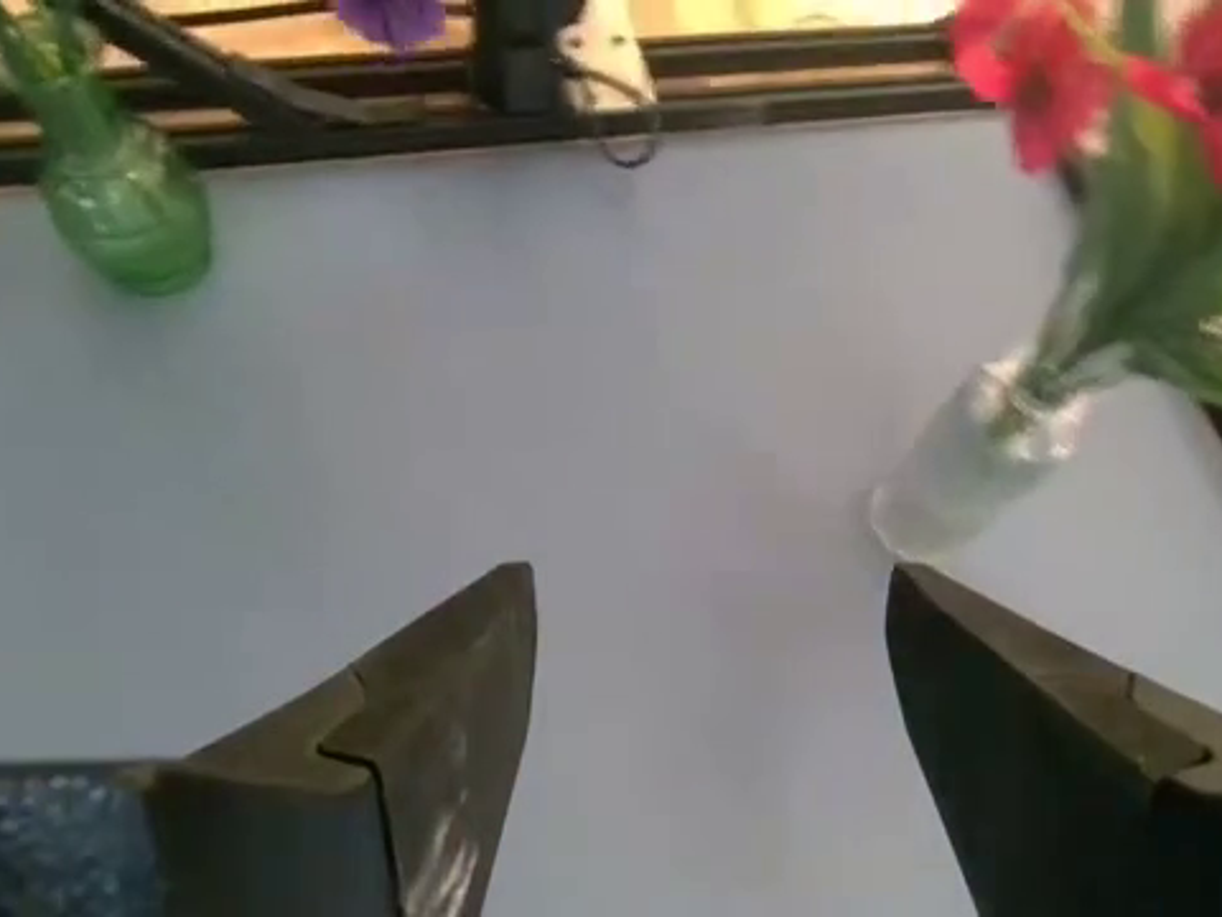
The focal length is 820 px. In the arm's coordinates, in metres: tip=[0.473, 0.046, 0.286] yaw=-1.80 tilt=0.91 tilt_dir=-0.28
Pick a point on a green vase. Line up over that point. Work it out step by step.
Green vase: pixel (123, 192)
Going straight down, the gripper lands at: (619, 850)
Offset right in the picture ≈ -0.250 m
Offset up in the picture ≈ 0.274 m
Picture right, in the arm's axes = (cos(yaw), sin(yaw)) = (cos(-1.80), sin(-1.80)) = (-0.227, -0.974)
Picture up, in the arm's axes = (-sin(yaw), cos(yaw)) = (0.974, -0.227)
Move = offset right * picture right + offset up * picture up = -0.250 * (-0.227, -0.974) + 0.274 * (0.974, -0.227) = (0.324, 0.181) m
Goal = tip + move = (0.473, 0.046) + (0.324, 0.181) = (0.797, 0.227) m
Distance to move = sqrt(0.324^2 + 0.181^2) = 0.371 m
Lined up before moving (within 0.02 m)? 0.371 >= 0.02, so no
